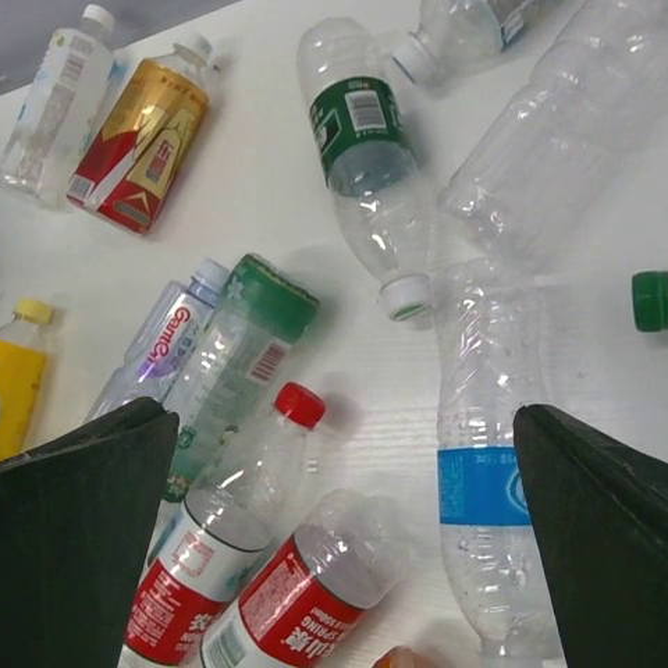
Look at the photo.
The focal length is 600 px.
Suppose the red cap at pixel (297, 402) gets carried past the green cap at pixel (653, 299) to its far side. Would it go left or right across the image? Right
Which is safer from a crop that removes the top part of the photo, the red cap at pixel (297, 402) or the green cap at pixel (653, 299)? The red cap
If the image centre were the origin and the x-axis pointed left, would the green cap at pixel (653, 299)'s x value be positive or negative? Negative
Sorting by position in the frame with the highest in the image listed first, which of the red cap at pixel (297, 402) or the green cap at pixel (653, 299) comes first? The green cap
